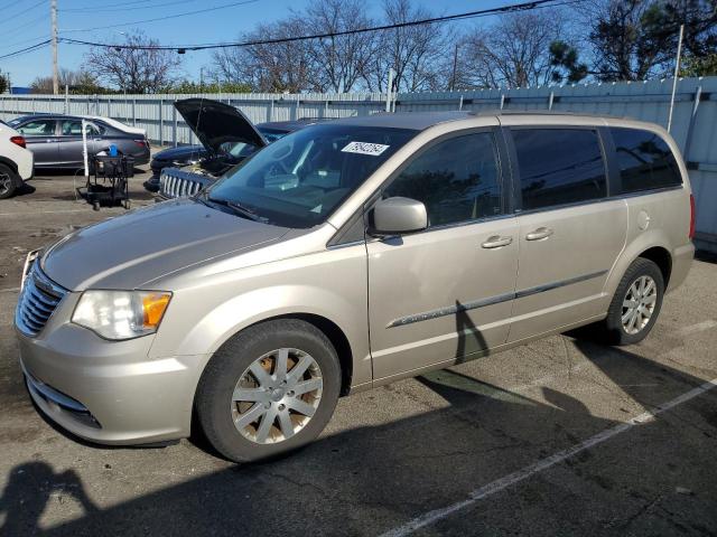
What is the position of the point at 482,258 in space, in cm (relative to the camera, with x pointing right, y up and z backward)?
(74, 6, -362)

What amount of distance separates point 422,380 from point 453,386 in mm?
207

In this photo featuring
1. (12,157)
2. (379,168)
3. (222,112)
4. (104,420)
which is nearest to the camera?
(104,420)

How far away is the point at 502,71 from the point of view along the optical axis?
157ft

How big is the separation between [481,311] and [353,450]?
1.15m

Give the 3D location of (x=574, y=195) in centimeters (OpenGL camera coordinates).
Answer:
(149, 51, -420)

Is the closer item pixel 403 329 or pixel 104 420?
pixel 104 420

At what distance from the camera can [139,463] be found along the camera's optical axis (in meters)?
3.06

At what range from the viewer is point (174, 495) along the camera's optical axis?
282 cm

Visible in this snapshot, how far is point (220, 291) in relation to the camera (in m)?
2.79

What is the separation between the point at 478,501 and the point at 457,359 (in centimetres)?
104

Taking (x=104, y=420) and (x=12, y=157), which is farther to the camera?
(x=12, y=157)

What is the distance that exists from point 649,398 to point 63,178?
1475 cm

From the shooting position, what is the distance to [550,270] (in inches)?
159

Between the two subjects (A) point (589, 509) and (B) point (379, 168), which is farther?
(B) point (379, 168)

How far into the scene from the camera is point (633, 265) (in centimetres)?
467

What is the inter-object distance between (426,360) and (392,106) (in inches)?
449

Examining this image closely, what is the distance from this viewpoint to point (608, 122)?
15.1ft

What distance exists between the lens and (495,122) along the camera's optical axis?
3889mm

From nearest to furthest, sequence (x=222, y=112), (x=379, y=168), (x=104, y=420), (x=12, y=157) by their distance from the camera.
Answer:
(x=104, y=420) → (x=379, y=168) → (x=222, y=112) → (x=12, y=157)

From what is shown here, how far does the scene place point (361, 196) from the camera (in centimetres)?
327

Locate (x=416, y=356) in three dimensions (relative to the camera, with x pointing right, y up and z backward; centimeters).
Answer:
(33, -51, -352)

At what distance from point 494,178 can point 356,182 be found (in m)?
0.97
